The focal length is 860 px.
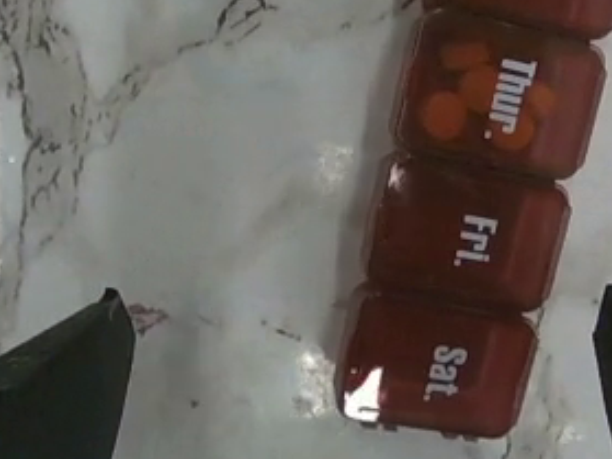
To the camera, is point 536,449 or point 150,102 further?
point 536,449

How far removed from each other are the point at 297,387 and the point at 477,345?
0.150 ft

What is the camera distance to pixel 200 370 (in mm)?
197

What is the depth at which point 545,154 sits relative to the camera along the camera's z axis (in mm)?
167

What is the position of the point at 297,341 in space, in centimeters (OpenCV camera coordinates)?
(-0.2, 2.5, 19.7)

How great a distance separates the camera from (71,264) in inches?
7.43

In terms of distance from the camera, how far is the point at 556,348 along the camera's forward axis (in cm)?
20.3

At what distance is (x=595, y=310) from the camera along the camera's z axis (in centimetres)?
20.2

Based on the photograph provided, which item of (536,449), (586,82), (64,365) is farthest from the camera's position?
(536,449)

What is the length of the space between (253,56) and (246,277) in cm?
4.8

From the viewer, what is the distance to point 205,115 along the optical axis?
18.4 cm

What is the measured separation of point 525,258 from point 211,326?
0.231 feet

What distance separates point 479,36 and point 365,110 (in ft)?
0.108

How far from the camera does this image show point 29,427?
11.4 cm

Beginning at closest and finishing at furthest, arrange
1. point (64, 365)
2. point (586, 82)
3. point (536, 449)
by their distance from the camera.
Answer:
1. point (64, 365)
2. point (586, 82)
3. point (536, 449)

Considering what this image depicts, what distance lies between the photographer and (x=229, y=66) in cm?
18.2

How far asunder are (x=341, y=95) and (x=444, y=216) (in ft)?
0.119

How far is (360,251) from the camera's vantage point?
19.4 centimetres

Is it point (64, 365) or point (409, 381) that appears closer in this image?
point (64, 365)

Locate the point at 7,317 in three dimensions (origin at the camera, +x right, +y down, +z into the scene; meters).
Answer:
(-0.063, 0.019, 0.190)

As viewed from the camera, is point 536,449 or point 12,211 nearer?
point 12,211

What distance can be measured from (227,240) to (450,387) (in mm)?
57

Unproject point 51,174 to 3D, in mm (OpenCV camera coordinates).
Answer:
(-52, -11, 184)
